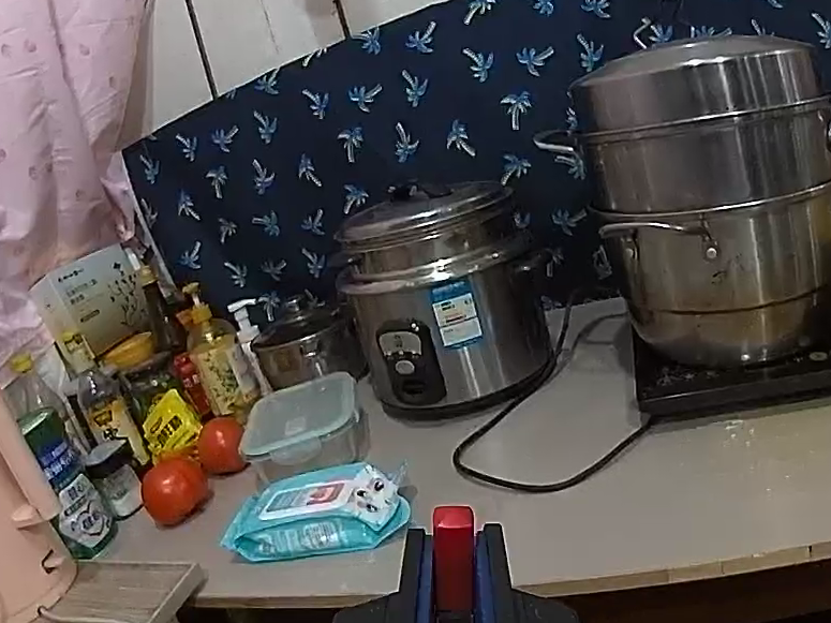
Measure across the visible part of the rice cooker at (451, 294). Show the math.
Physical size ~ 24.4 cm
Endpoints: (356, 328), (541, 262)
Apparent size = sqrt((541 - 356)**2 + (328 - 262)**2) = 196 px
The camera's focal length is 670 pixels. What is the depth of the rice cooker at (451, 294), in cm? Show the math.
Depth = focal length * physical size / apparent size = 670 * 24.4 / 196 = 83.4 cm
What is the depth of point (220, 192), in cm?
109.6
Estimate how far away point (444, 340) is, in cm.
78.1
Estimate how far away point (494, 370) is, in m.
0.813
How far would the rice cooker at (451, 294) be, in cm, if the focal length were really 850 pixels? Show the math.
Depth = focal length * physical size / apparent size = 850 * 24.4 / 196 = 105.8 cm
